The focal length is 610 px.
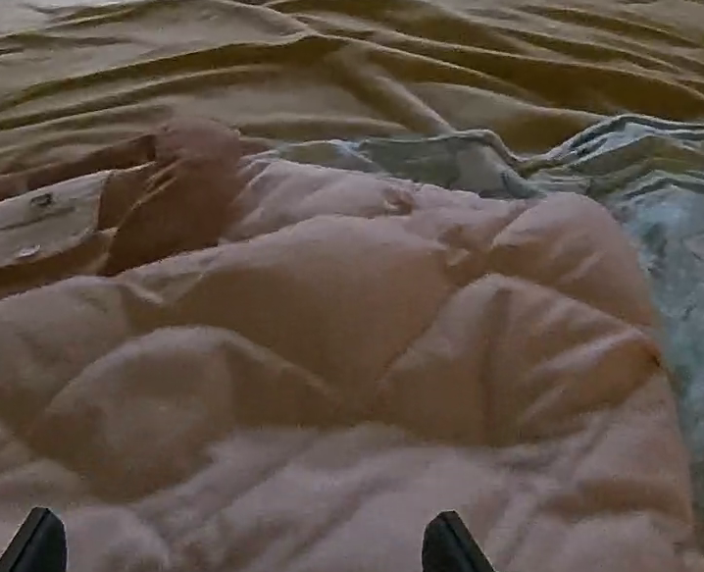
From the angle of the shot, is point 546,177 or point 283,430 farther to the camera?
point 546,177

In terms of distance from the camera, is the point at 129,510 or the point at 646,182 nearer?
the point at 129,510

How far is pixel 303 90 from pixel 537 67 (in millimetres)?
167

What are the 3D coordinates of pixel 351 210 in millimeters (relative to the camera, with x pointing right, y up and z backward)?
(0, 33, -263)

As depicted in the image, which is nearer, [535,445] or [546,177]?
[535,445]

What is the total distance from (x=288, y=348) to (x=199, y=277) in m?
0.044

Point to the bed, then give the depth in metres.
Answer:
[445,17], 0.473 metres

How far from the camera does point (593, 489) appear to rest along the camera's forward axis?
142 mm

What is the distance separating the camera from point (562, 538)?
141mm

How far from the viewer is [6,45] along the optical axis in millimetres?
711

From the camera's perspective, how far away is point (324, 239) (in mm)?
204

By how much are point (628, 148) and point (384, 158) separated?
5.50 inches

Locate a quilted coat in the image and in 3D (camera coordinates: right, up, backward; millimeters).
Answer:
[209,410], at (-40, -35, -164)

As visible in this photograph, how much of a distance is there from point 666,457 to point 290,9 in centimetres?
53.1

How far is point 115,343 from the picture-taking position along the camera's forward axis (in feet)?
0.595

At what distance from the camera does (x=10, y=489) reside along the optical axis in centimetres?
14.8

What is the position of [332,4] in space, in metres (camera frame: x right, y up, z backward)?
(-0.009, 0.273, -0.538)

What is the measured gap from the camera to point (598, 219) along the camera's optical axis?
212mm

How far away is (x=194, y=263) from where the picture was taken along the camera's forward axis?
0.664 feet
